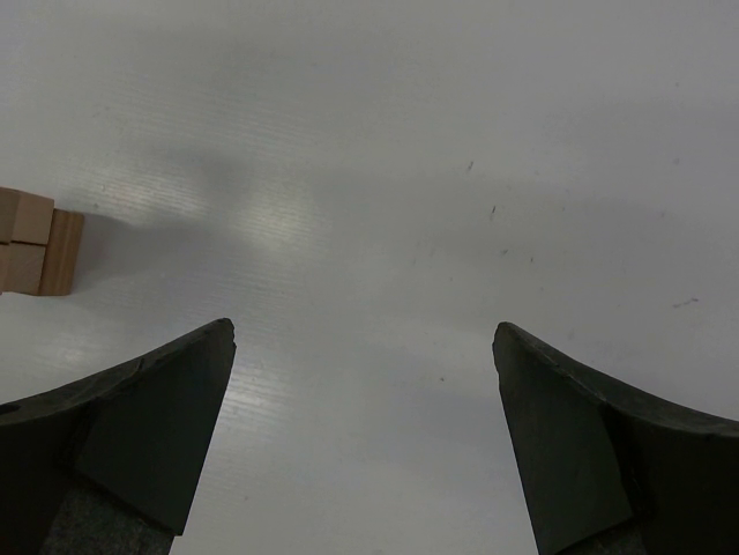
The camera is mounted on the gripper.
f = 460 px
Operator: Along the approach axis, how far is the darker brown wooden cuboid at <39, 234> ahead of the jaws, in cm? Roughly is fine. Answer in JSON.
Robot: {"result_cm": 12}
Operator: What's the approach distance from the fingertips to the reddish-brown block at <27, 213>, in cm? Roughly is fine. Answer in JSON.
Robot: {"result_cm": 12}
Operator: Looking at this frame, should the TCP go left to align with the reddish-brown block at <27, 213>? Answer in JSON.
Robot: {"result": true}
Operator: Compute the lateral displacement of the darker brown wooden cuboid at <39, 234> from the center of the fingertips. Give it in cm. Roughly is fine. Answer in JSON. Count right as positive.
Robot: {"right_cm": -21}
